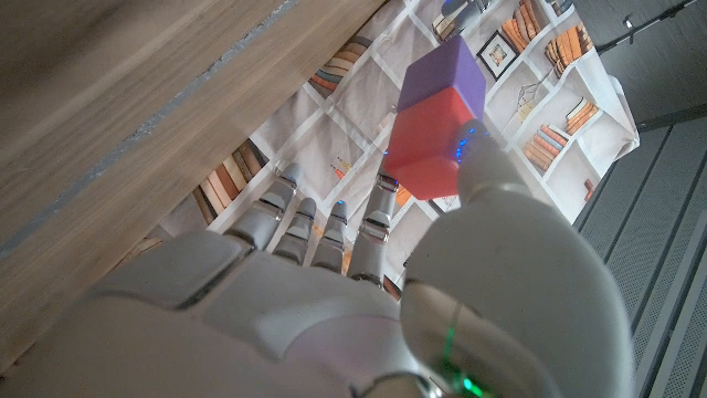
How far do you reckon the surface at (126, 148) is from the toy near (434, 116) (centimeters)? A rough figure will do.
Answer:
33 cm
Checking: how far is the surface at (126, 148) from my camera right now (centimeters)? A rough figure will do.
Answer:
27 cm
Which of these is closer to the viewer: the toy near (434, 116) or the surface at (95, 55)?
Answer:
the toy near (434, 116)
So how far away from us is the surface at (276, 87) in this picture (centimeters)? A rough figure will do.
Answer:
47 cm
Which one's nearer, the surface at (577, 67) or the surface at (600, 231)?
Answer:
the surface at (577, 67)
